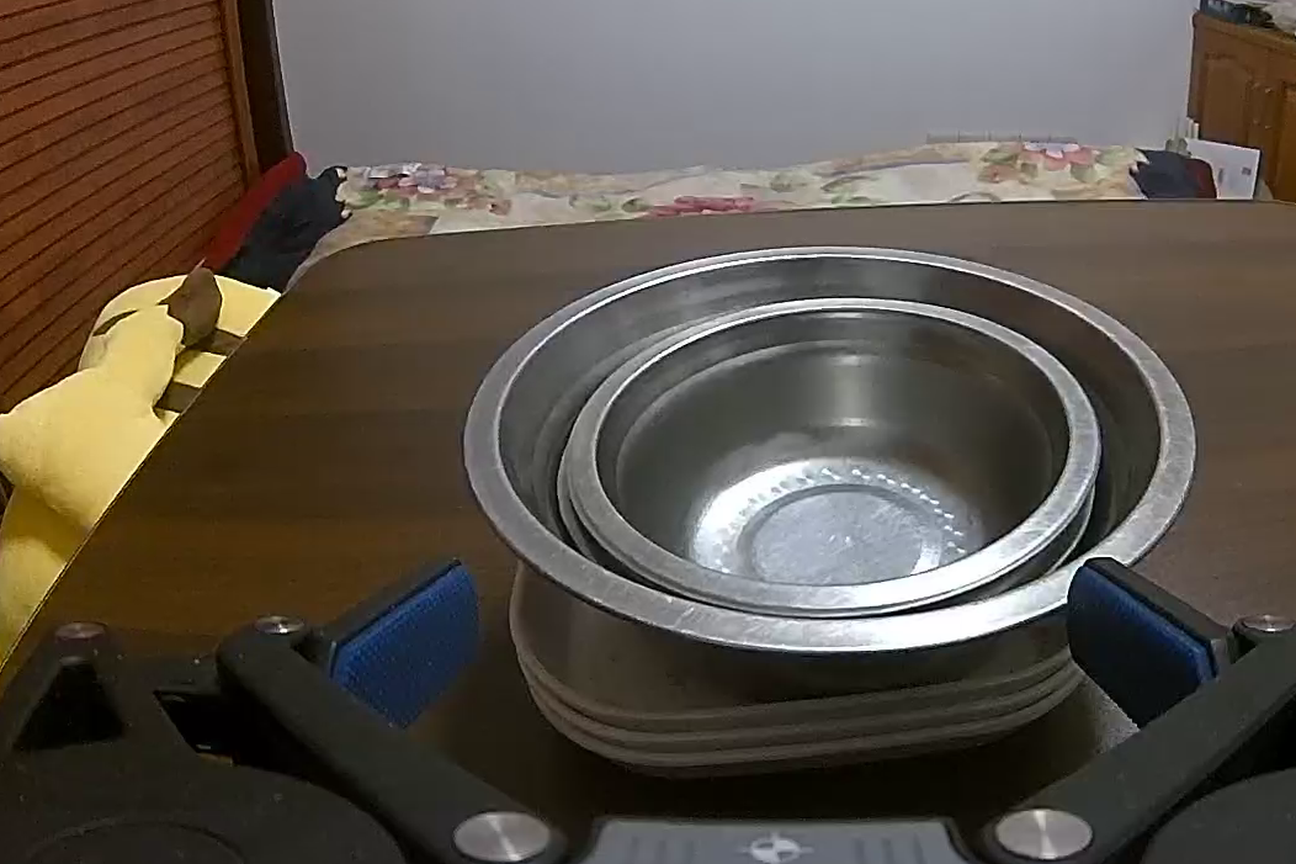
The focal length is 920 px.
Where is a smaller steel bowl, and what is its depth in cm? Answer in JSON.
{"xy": [858, 454], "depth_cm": 27.1}
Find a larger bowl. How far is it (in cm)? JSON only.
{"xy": [536, 386], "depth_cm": 22.9}
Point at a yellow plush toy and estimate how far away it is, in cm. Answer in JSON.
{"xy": [70, 443], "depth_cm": 41.4}
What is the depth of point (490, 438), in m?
0.197
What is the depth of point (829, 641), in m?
0.148
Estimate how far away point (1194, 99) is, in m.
2.241
